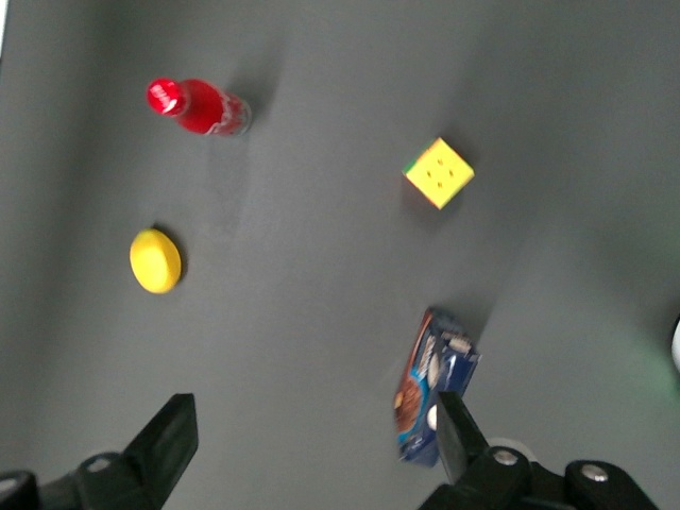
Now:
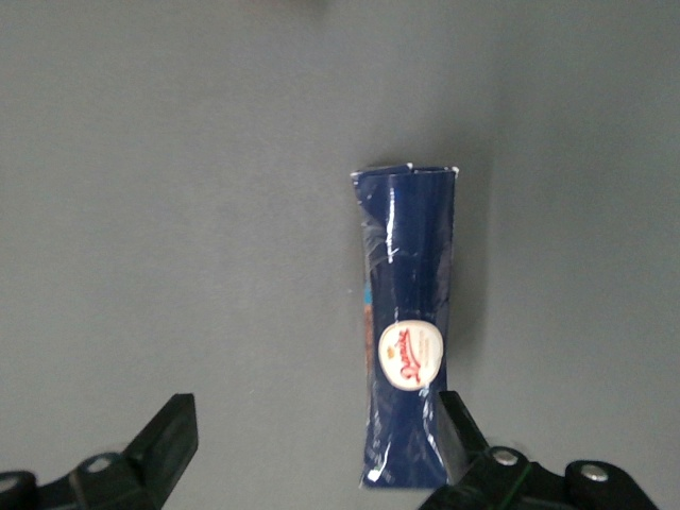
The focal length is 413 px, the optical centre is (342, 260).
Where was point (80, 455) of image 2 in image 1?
[232, 373]
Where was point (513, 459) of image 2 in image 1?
on the gripper
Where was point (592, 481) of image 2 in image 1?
on the gripper
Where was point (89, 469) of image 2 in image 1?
on the gripper
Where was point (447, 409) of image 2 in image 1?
on the gripper
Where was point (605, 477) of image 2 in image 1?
on the gripper
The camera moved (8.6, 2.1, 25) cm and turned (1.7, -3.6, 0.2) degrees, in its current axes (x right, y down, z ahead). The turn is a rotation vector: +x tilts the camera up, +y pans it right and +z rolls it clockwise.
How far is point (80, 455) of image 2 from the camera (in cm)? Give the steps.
Match in image 1: (232, 373)
Lens distortion: small
Corrected for the turn = (232, 373) rotated by (-1.7, 3.6, -0.2) degrees = (259, 385)
Shift in x = 259 − 80 = 179 px
Pixels from centre = 259 − 342 = -83 px
Depth = (focal length × move right − pixels from centre × move ahead) / shift = (413 × 8.6 − (-83) × 25) / 179 = (3551.8 − (-2075)) / 179 = 5626.8 / 179 = 31.4 cm
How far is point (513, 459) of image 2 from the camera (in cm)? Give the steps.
Match in image 1: it moves with the camera, so can't triangulate
Depth by eye ≈ 10.0 cm
